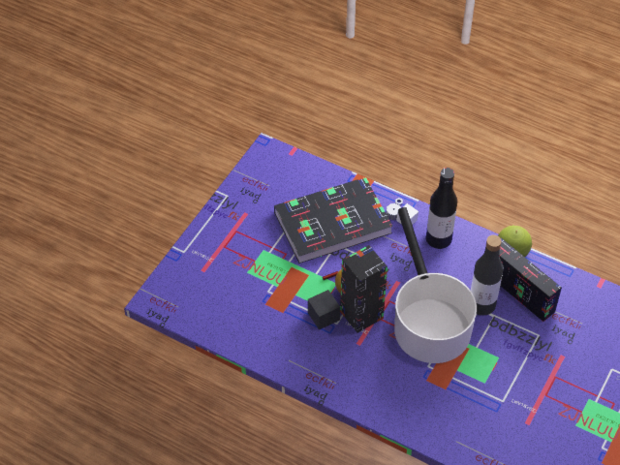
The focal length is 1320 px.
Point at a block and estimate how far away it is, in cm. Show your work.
Position in the image: (324, 309)
Edge pixels: (316, 295), (331, 324)
Apparent span = sqrt((331 - 316)^2 + (324 - 295)^2) = 33 px
True span: about 6.9 cm
Depth = focal length * true span / apparent span = 1320 * 6.9 / 33 = 276.0 cm
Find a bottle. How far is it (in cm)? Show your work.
Position in the image: (487, 277)
Edge pixels: (474, 272), (501, 277)
Apparent span = sqrt((501 - 474)^2 + (277 - 272)^2) = 27 px
True span: about 5.6 cm
Depth = focal length * true span / apparent span = 1320 * 5.6 / 27 = 273.8 cm
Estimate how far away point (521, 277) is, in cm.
282.8
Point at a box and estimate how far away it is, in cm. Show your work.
Position in the image: (363, 289)
Edge pixels: (341, 288), (385, 289)
Apparent span = sqrt((385 - 341)^2 + (289 - 288)^2) = 44 px
True span: about 9.2 cm
Depth = focal length * true span / apparent span = 1320 * 9.2 / 44 = 276.0 cm
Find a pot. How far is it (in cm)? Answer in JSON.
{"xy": [432, 309], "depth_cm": 287.5}
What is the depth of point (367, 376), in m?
2.777
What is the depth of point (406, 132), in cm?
411.5
